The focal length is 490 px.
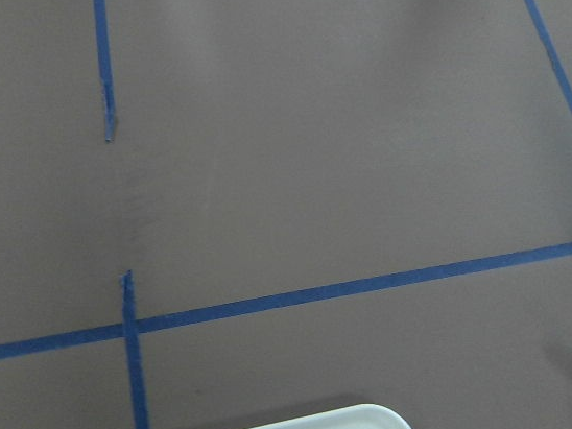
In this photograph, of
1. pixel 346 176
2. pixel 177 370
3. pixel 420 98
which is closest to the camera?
pixel 177 370

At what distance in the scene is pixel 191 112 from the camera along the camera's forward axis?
1.298ft

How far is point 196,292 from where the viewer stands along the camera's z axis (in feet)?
1.165

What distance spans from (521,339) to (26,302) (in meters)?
0.360

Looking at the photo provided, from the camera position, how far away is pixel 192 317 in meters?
0.350

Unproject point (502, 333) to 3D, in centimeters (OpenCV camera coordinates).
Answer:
(16.2, 8.9, 36.3)

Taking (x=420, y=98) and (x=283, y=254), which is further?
(x=420, y=98)

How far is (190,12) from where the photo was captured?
0.423 metres

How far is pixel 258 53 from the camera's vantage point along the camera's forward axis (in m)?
0.416

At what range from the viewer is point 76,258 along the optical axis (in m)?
0.356

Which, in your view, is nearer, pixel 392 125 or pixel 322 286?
pixel 322 286

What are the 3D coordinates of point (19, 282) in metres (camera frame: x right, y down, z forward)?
(-0.190, 0.048, 0.348)

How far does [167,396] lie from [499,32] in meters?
0.415

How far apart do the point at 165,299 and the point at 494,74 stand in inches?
13.27

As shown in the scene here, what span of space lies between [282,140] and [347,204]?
0.074m

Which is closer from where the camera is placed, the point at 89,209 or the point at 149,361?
the point at 149,361

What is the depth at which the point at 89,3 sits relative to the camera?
0.418 m

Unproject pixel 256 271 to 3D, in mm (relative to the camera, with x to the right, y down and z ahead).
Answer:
(-22, 43, 363)

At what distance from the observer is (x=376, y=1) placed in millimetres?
441

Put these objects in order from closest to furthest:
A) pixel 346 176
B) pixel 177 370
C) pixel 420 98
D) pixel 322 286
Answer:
pixel 177 370
pixel 322 286
pixel 346 176
pixel 420 98

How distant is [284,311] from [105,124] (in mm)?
204

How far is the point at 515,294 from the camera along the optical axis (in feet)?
1.220

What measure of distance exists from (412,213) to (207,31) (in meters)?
0.233
